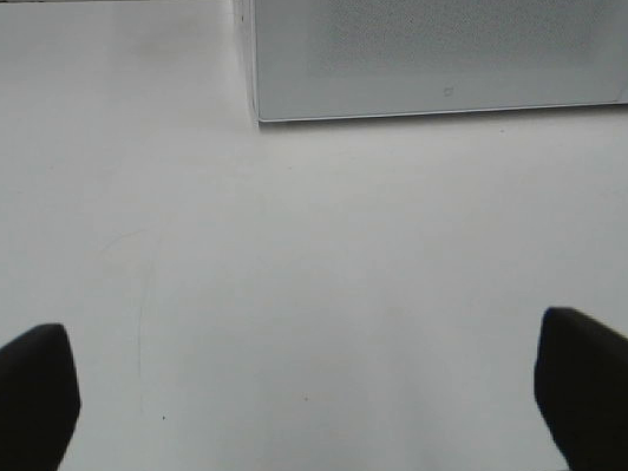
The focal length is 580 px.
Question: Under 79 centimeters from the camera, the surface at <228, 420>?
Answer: yep

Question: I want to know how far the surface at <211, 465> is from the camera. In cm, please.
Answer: Depth: 35.9 centimeters.

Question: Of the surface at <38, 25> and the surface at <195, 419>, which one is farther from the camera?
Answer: The surface at <38, 25>, by depth.

